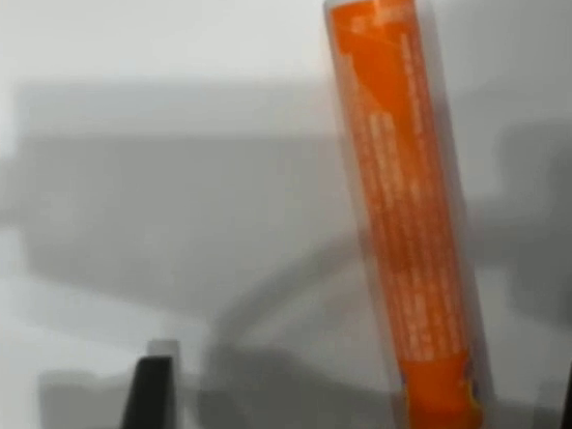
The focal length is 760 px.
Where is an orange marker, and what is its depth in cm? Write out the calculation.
Position in the image: (410, 216)
Endpoints: (372, 263), (458, 246)
Apparent size = sqrt((458 - 372)^2 + (263 - 246)^2) = 88 px
True size: about 1.8 cm
Depth = focal length * true size / apparent size = 760 * 1.8 / 88 = 15.5 cm
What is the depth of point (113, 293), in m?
0.178
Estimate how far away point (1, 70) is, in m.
0.161
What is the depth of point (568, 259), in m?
0.172
